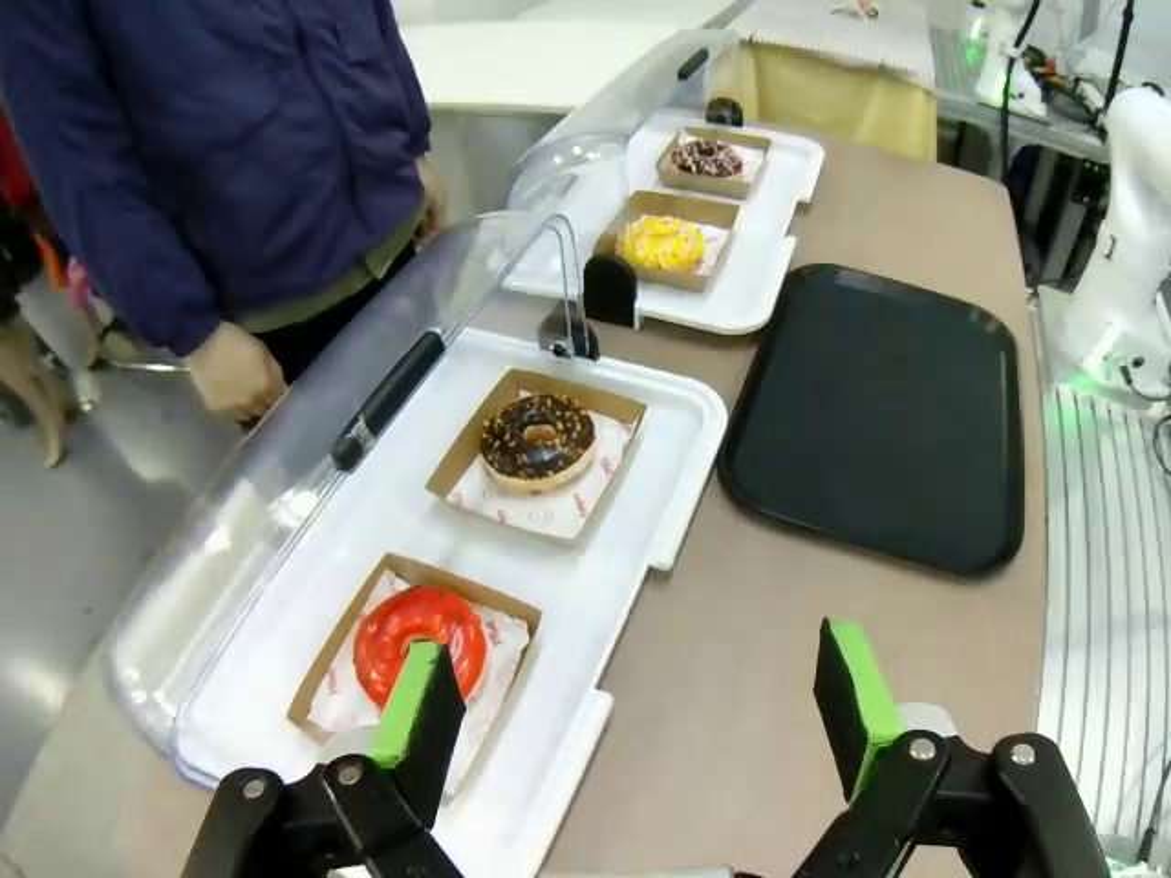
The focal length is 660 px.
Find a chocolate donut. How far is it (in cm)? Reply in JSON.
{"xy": [538, 443], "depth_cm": 52.2}
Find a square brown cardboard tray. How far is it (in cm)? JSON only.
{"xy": [421, 575], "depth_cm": 45.9}
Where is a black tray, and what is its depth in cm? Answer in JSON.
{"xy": [875, 428], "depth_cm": 54.3}
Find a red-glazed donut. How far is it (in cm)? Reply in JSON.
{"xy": [425, 611], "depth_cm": 42.6}
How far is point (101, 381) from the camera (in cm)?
213.4
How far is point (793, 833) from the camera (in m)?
0.348
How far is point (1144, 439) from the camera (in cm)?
64.5
